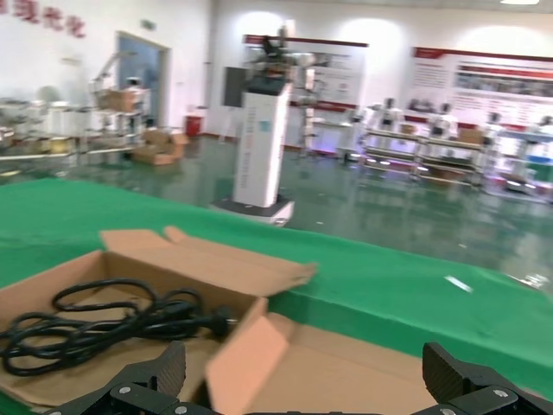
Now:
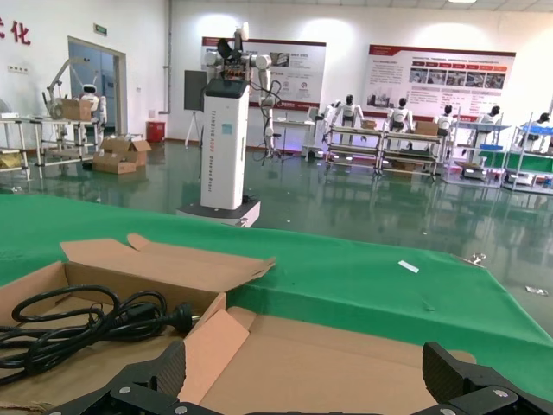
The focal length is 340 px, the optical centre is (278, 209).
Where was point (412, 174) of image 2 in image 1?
[450, 182]
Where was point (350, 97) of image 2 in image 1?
[390, 100]
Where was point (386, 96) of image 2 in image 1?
[428, 101]
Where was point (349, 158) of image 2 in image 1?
[385, 163]
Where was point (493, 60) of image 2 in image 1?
[548, 66]
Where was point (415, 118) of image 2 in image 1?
[458, 124]
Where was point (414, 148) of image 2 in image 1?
[455, 156]
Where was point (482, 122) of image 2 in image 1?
[531, 132]
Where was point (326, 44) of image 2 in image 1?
[368, 45]
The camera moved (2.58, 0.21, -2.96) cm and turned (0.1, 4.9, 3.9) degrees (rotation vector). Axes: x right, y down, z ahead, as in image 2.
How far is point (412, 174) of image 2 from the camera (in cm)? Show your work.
Match in image 1: (450, 182)
Lens distortion: small
Corrected for the turn = (450, 182) rotated by (-0.1, -4.9, -3.9) degrees = (413, 173)
Shift in x = 413 - 412 = 1 px, too small to triangulate
Depth ~ 589.9 cm
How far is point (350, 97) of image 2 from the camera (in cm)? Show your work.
Match in image 1: (390, 100)
Lens distortion: small
Corrected for the turn = (390, 100) rotated by (-0.1, -4.9, -3.9) degrees = (351, 97)
Shift in x = 351 - 350 = 1 px, too small to triangulate
Depth ~ 608.5 cm
